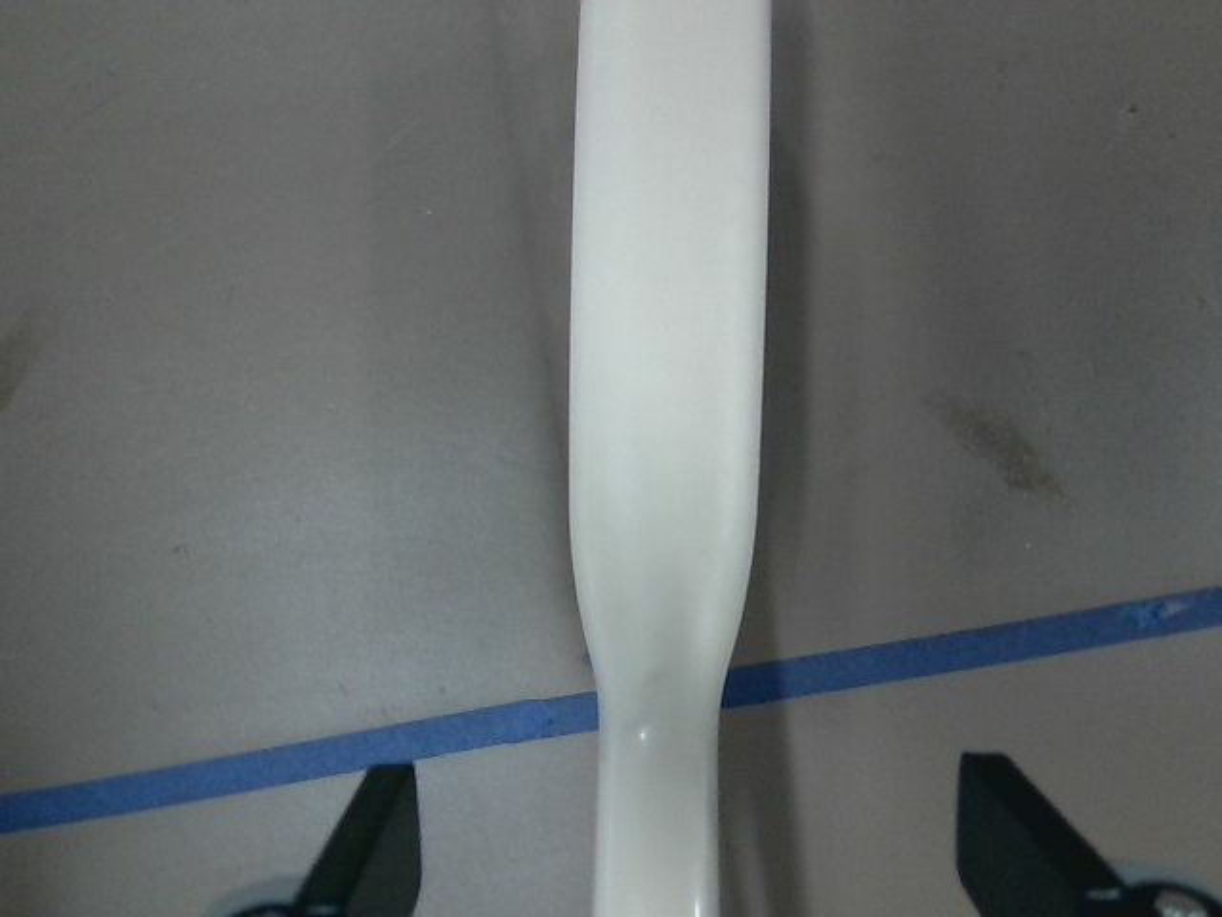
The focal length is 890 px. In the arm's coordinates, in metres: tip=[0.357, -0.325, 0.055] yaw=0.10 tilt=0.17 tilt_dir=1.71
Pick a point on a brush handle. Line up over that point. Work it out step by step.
Brush handle: pixel (673, 71)
Where the gripper would land: (677, 761)
Error right in the picture ≈ 0.003 m
Error up in the picture ≈ 0.134 m
Picture right, in the arm's axes = (cos(yaw), sin(yaw)) = (cos(0.10), sin(0.10)) = (0.995, 0.100)
Picture up, in the arm's axes = (-sin(yaw), cos(yaw)) = (-0.100, 0.995)
Move = error right × picture right + error up × picture up = 0.003 × (0.995, 0.100) + 0.134 × (-0.100, 0.995) = (-0.010, 0.134) m
Target = tip + move = (0.357, -0.325) + (-0.010, 0.134) = (0.347, -0.191) m
Length of the move = √((-0.010)² + 0.134²) = 0.134 m
Already lined up (within 0.02 m)? 0.134 ≥ 0.02, so no
